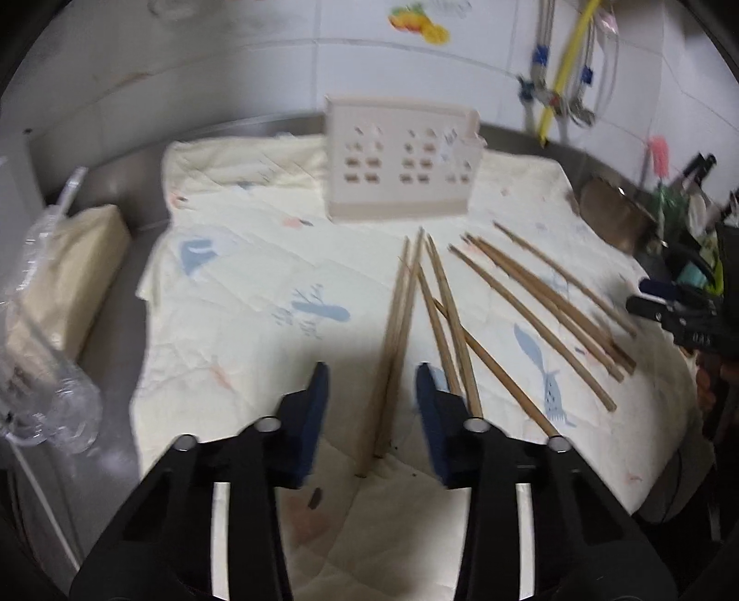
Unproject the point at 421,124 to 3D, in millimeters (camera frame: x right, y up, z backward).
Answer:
(51, 181, -253)

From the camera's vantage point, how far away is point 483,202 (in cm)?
40.5

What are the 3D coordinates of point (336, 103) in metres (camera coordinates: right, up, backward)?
(-0.035, 0.186, -0.223)

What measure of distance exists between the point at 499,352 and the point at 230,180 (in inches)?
14.21

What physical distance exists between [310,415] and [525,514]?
14.9 centimetres

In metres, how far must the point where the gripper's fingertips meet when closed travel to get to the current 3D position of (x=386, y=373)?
0.062

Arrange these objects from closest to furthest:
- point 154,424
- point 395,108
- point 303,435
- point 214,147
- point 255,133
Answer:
point 303,435, point 154,424, point 395,108, point 214,147, point 255,133

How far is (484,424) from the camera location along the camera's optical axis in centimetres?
7.6

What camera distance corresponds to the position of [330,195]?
303 mm

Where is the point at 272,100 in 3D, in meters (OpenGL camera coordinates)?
(-0.135, 0.267, -0.297)

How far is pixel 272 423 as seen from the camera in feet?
0.248

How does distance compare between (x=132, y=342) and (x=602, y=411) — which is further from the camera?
(x=132, y=342)

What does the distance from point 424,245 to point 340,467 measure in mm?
236

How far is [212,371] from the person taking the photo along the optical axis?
175 mm

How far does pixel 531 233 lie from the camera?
0.352 metres

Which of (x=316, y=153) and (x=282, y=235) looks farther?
(x=316, y=153)

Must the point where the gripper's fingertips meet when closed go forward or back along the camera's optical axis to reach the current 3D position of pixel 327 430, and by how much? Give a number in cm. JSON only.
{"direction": "forward", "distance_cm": 2.8}

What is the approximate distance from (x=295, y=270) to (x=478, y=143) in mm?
257

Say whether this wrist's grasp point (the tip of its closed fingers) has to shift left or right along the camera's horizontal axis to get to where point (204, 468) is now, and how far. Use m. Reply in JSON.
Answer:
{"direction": "left", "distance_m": 0.047}

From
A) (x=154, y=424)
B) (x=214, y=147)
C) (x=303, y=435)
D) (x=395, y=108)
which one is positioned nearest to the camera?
(x=303, y=435)

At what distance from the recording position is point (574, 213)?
443 millimetres

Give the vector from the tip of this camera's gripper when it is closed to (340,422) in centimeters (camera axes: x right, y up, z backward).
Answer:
(-1.9, -4.1, -3.2)

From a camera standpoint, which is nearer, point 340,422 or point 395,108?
point 340,422

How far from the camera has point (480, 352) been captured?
0.206 metres

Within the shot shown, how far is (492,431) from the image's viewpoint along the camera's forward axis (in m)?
0.073

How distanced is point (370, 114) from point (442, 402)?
26.1 cm

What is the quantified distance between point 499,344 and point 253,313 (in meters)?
0.201
